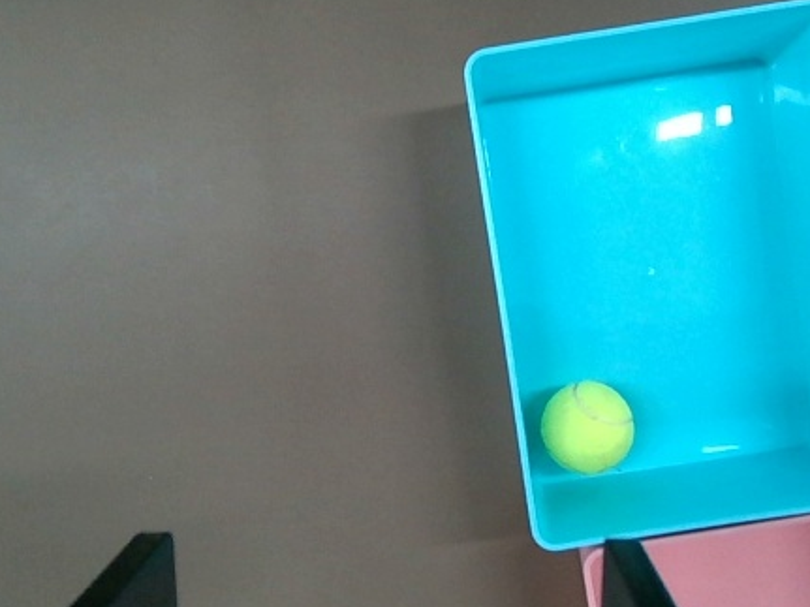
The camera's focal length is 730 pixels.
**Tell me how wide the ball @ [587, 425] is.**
approx. 6.6 centimetres

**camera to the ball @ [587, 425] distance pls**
approx. 50.6 centimetres

